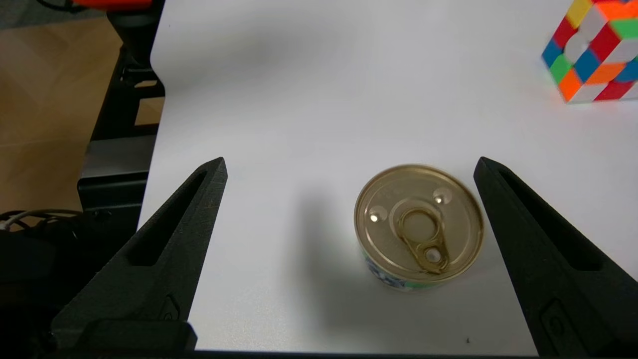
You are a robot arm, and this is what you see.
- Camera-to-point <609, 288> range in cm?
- 7.2 centimetres.
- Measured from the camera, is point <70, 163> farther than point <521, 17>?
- Yes.
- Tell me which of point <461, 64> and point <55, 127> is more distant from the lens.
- Point <55, 127>.
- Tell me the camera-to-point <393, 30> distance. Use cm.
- 31.3 centimetres.
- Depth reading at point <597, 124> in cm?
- 23.9 centimetres.
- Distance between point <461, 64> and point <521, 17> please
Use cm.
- 9.0 centimetres.
